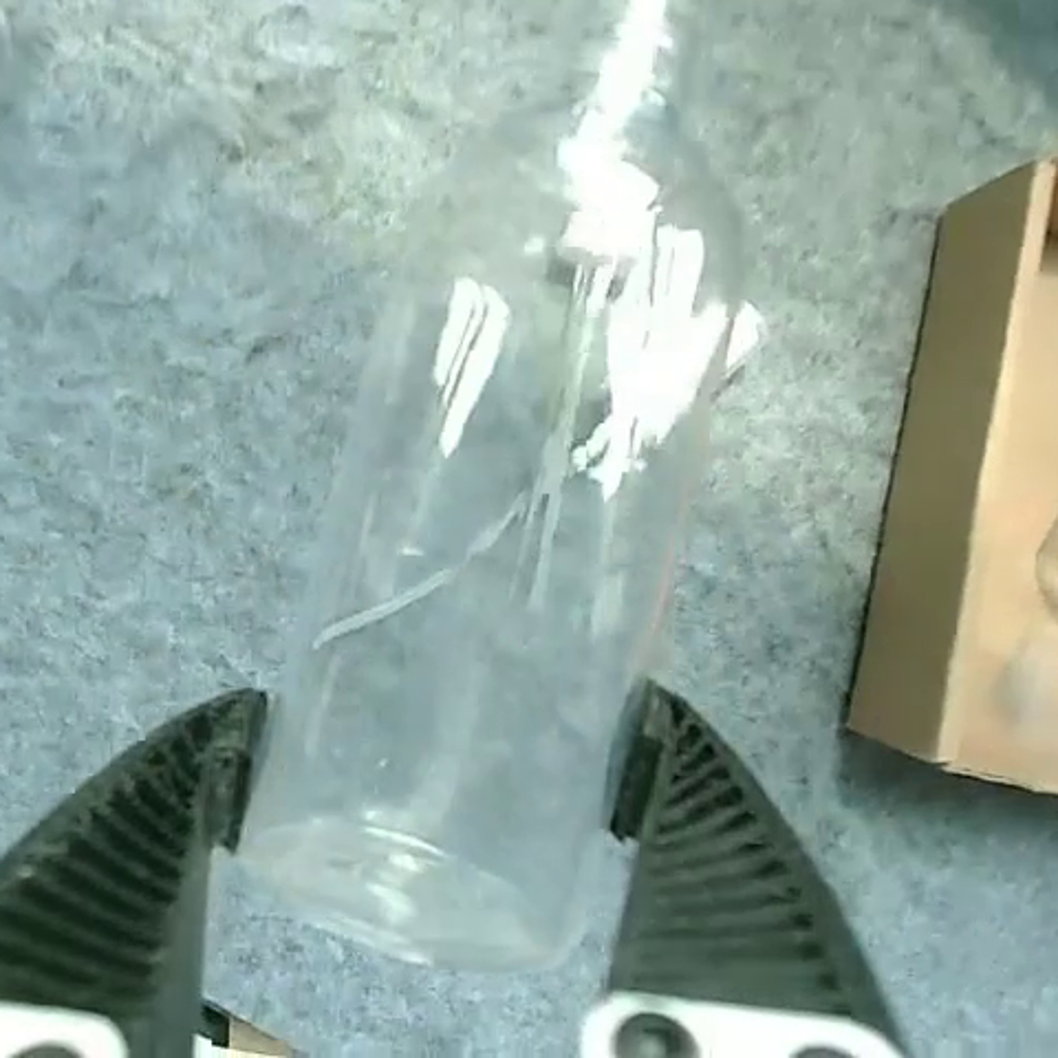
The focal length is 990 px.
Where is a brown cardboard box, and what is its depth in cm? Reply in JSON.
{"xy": [962, 638], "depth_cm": 23.9}
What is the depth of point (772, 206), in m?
0.277
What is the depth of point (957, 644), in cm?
23.9
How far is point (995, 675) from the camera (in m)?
0.280
